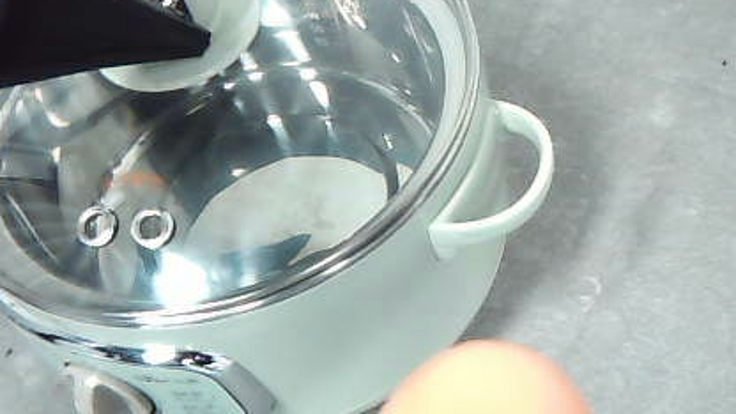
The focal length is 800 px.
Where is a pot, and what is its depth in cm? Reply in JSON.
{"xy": [237, 245], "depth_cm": 44.0}
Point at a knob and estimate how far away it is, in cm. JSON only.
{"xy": [103, 398], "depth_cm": 33.1}
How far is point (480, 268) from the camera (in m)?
0.385
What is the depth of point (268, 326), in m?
0.308
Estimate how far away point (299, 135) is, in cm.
46.0
